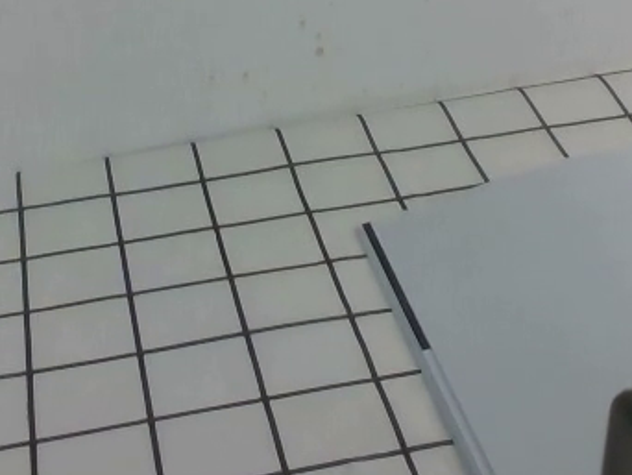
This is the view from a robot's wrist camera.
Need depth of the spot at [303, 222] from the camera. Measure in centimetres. Close to 58.0 centimetres.
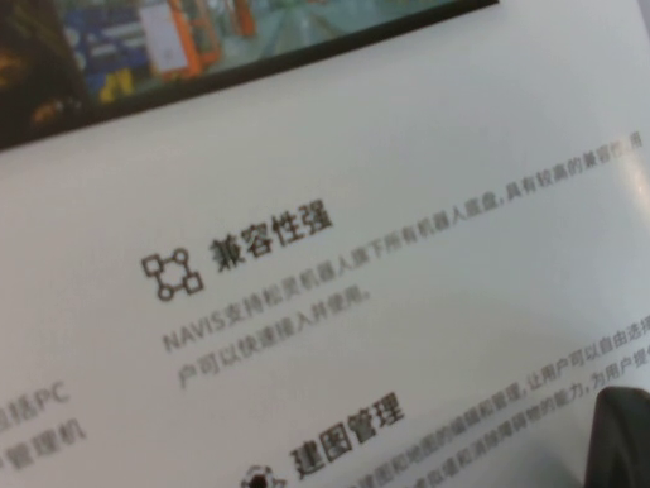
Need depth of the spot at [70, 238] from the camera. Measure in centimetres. Close to 9.5 centimetres.
